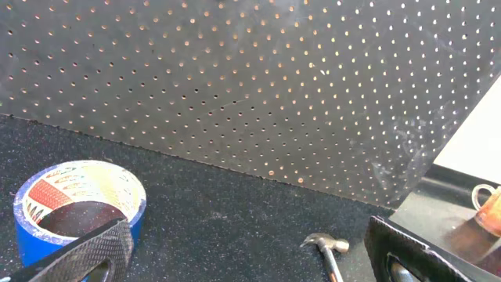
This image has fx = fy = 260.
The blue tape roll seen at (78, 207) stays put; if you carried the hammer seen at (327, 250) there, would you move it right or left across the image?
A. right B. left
B
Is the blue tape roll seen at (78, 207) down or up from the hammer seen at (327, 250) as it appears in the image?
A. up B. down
A
